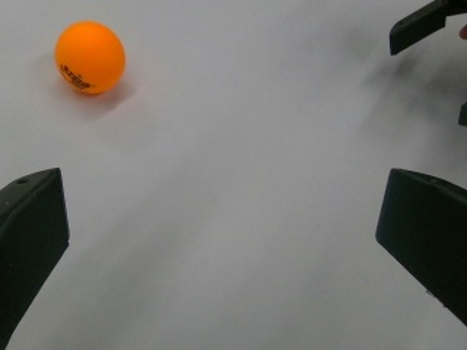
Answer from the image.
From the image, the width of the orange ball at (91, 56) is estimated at 38 mm.
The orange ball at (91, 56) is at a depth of 173 mm.
